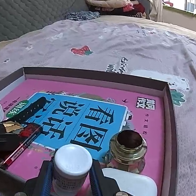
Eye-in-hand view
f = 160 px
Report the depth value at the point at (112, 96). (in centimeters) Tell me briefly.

Roughly 27.2 centimeters from the viewpoint.

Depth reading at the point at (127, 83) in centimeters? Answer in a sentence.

Its depth is about 28.5 centimeters.

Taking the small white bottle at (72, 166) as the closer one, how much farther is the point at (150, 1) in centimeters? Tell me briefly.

Something like 204.2 centimeters.

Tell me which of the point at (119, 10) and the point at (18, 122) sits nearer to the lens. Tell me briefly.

The point at (18, 122), I think.

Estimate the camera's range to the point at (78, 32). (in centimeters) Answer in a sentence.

That's 70.7 centimeters.

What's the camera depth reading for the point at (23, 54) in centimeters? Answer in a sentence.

That's 48.8 centimeters.

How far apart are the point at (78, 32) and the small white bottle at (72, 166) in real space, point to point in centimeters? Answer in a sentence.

The distance is about 70.6 centimeters.

